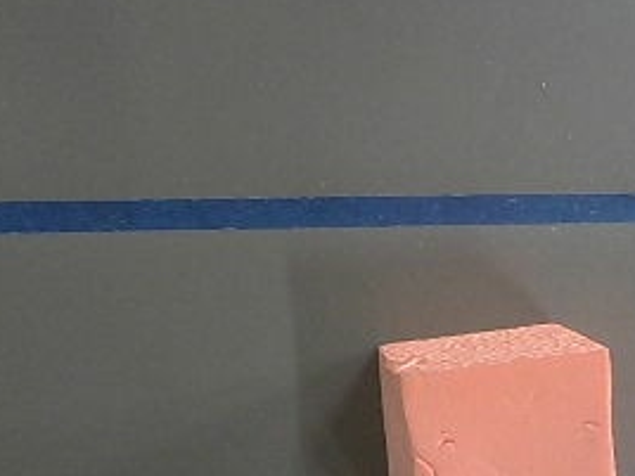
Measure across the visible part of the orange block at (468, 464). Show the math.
Physical size: about 6.1 cm
Edges: (388, 474), (612, 447)
Size in pixels = sqrt((612 - 388)^2 + (474 - 447)^2) = 226 px
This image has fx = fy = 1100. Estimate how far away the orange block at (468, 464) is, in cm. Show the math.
Distance = focal length * physical size / size in pixels = 1100 * 6.1 / 226 = 29.7 cm
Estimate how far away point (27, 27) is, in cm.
31.4
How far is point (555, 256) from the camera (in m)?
0.340
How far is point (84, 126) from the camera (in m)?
0.316
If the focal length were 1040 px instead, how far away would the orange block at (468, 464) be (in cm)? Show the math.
Distance = focal length * physical size / size in pixels = 1040 * 6.1 / 226 = 28.1 cm
